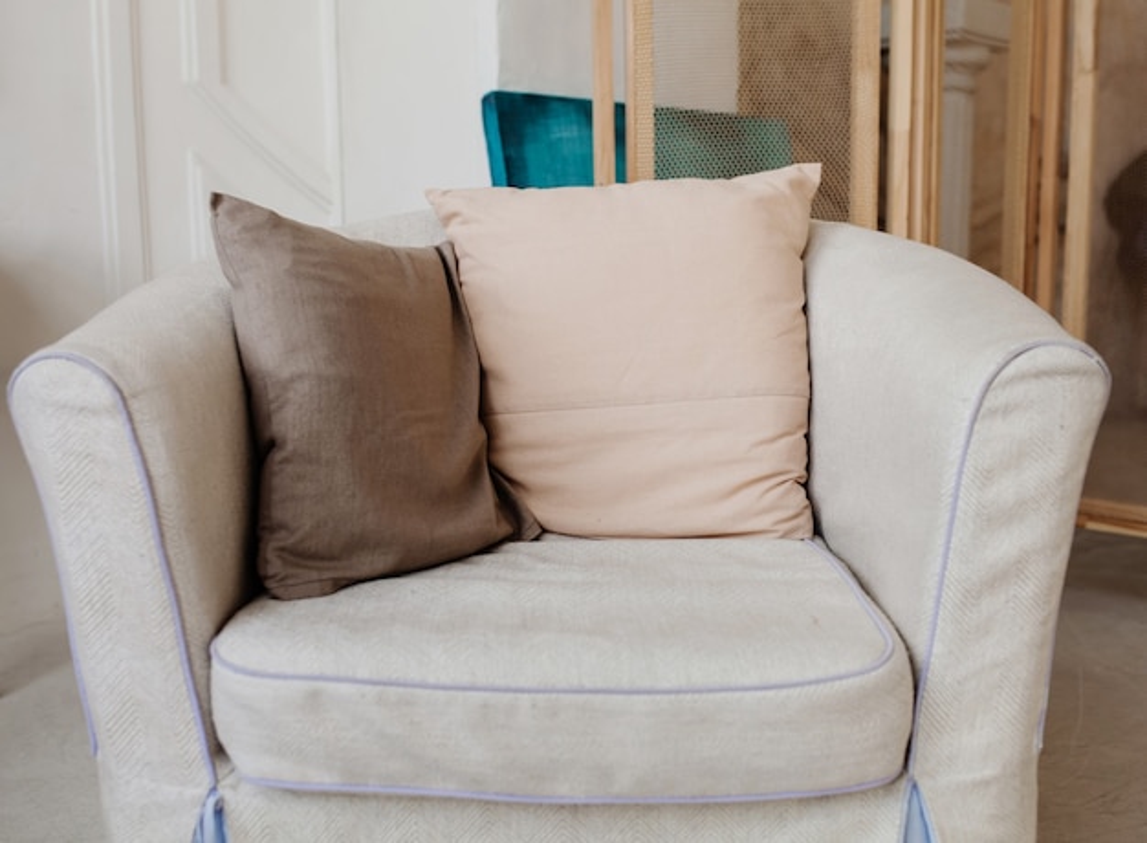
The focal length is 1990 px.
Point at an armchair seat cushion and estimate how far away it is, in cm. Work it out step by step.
Position in the image: (574, 678)
Opposite edges: (211, 689), (909, 667)
Size in the image = sqrt((909 - 211)^2 + (689 - 667)^2) = 698 px
Actual size: about 51.9 cm
Depth = focal length * actual size / size in the image = 1990 * 51.9 / 698 = 148.0 cm
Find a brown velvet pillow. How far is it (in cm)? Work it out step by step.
Position in the image: (354, 404)
Opposite edges: (299, 224), (402, 572)
Size in the image = sqrt((402 - 299)^2 + (572 - 224)^2) = 363 px
Actual size: about 30.0 cm
Depth = focal length * actual size / size in the image = 1990 * 30.0 / 363 = 164.5 cm
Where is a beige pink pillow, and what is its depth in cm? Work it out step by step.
Position in the image: (644, 349)
Opposite edges: (545, 191), (772, 536)
Size in the image = sqrt((772 - 545)^2 + (536 - 191)^2) = 413 px
Actual size: about 37.6 cm
Depth = focal length * actual size / size in the image = 1990 * 37.6 / 413 = 181.2 cm
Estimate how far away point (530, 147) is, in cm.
260.4
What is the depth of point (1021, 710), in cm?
152.3
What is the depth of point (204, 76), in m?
2.527
